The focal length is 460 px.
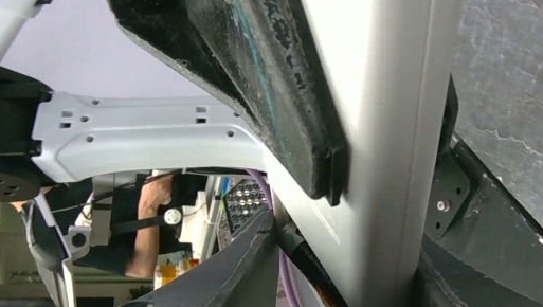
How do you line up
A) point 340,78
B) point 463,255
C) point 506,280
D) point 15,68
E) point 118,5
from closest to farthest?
point 340,78, point 118,5, point 506,280, point 463,255, point 15,68

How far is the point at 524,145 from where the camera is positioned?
1.051 feet

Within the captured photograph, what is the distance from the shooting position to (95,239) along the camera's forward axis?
0.78 metres

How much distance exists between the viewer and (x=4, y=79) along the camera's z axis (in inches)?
15.36

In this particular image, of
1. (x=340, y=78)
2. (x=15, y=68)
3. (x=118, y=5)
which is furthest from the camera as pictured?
(x=15, y=68)

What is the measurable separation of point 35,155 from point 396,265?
35.2 cm

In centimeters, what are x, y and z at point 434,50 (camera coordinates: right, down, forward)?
(2.2, -1.4, 5.9)

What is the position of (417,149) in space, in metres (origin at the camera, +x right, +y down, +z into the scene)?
(0.023, -0.001, 0.068)

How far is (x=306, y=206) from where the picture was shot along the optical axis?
4.07 inches

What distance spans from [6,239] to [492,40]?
18.005ft

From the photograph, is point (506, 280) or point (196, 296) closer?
point (196, 296)

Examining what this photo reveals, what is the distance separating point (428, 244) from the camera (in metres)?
0.10

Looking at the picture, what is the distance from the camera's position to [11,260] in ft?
16.26

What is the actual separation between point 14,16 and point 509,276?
13.70 inches

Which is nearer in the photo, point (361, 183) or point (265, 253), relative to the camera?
point (361, 183)

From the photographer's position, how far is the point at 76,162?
383mm

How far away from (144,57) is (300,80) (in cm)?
64.3

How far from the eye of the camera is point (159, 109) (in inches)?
15.44

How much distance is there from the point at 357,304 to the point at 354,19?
6.0 cm

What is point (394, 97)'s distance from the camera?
0.06 m

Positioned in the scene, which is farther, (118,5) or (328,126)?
(118,5)

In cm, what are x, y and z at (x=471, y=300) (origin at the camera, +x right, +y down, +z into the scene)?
(3.4, 2.5, 7.2)

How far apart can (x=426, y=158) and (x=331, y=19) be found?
0.086ft
